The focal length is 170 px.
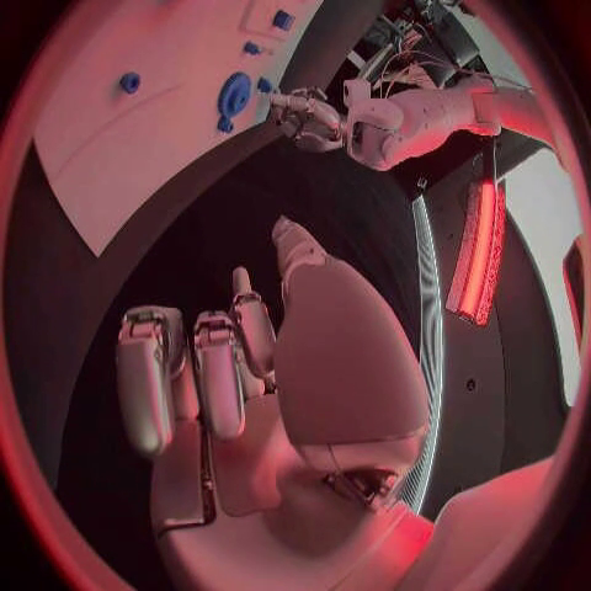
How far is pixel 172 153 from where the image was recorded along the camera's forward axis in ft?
0.500

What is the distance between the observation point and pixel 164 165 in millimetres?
151

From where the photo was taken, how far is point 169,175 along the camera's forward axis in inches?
6.76

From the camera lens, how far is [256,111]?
0.825 ft

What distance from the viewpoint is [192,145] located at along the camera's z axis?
0.580 feet
